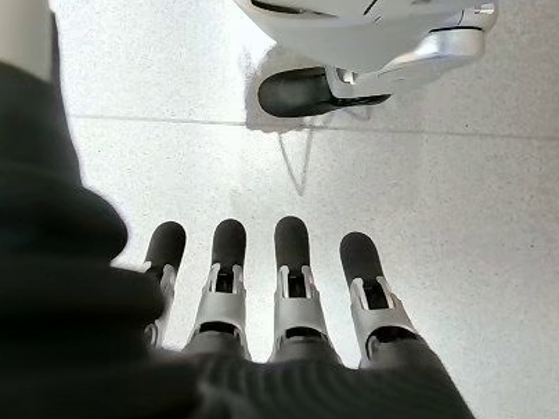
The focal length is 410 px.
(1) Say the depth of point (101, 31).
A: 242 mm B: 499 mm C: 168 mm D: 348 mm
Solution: D
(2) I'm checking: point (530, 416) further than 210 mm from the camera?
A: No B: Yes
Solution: B
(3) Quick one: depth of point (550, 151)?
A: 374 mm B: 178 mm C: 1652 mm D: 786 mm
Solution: A
